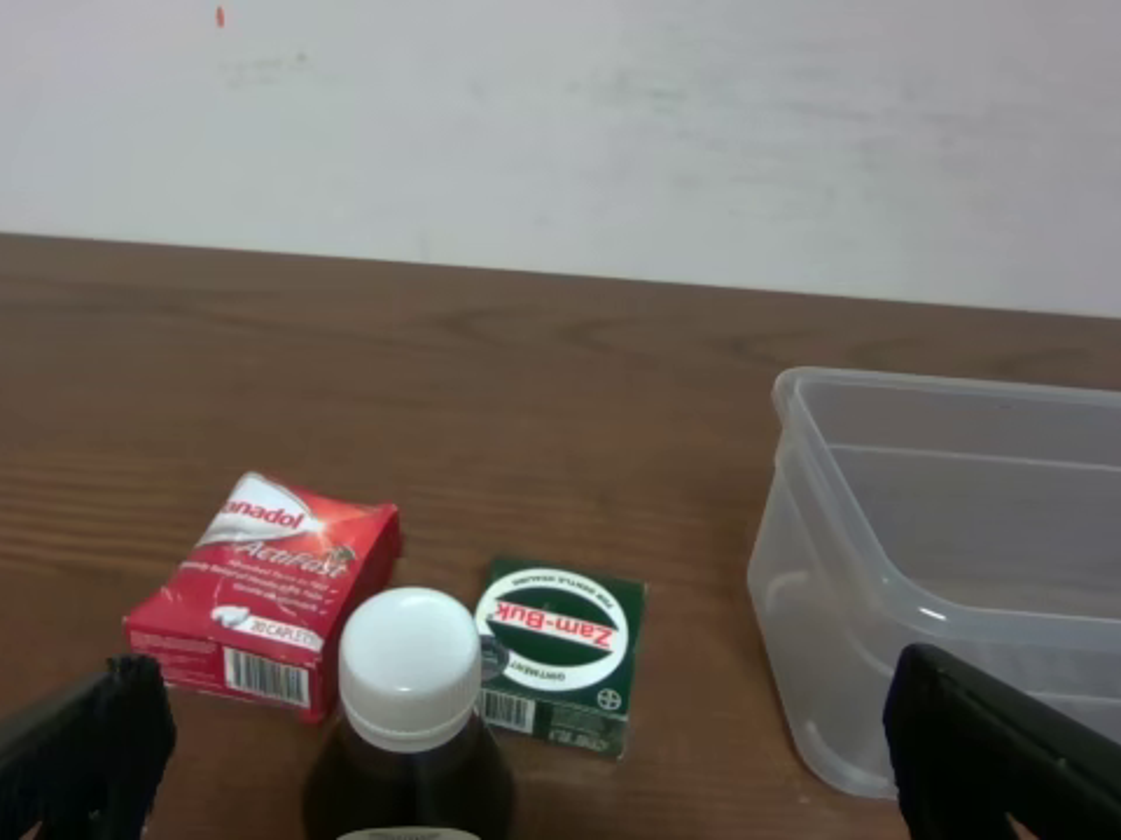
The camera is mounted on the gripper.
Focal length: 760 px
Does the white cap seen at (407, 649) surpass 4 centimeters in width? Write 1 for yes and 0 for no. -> 0
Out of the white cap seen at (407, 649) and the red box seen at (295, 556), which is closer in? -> white cap
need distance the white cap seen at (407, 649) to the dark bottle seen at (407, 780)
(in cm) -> 3.1
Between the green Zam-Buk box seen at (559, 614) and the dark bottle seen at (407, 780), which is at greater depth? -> green Zam-Buk box
